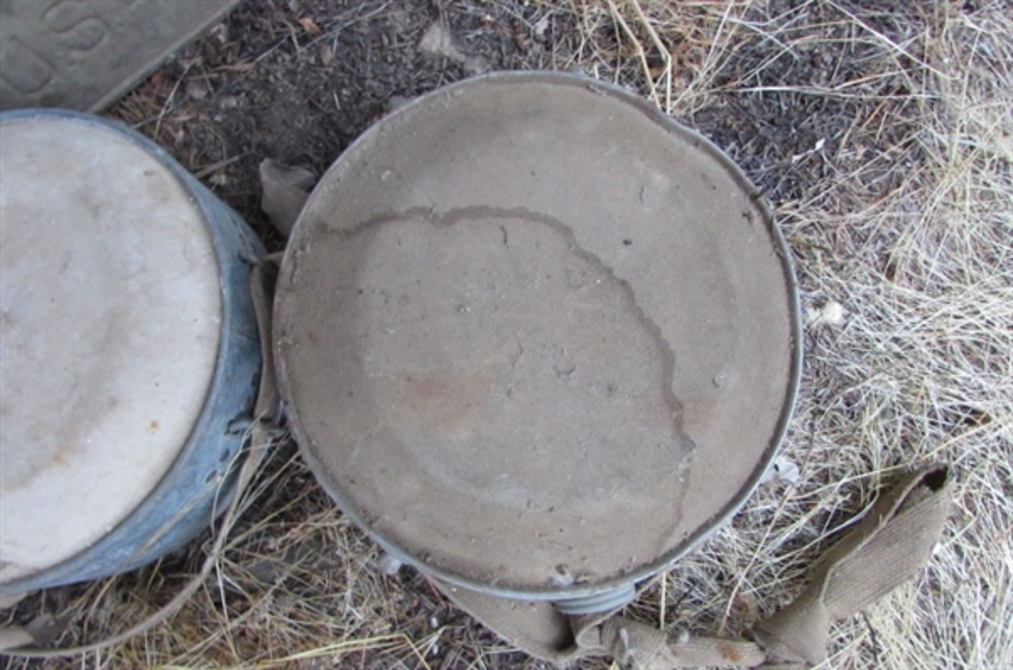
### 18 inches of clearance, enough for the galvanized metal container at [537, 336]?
Yes.

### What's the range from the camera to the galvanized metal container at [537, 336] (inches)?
Approx. 28.6 inches.

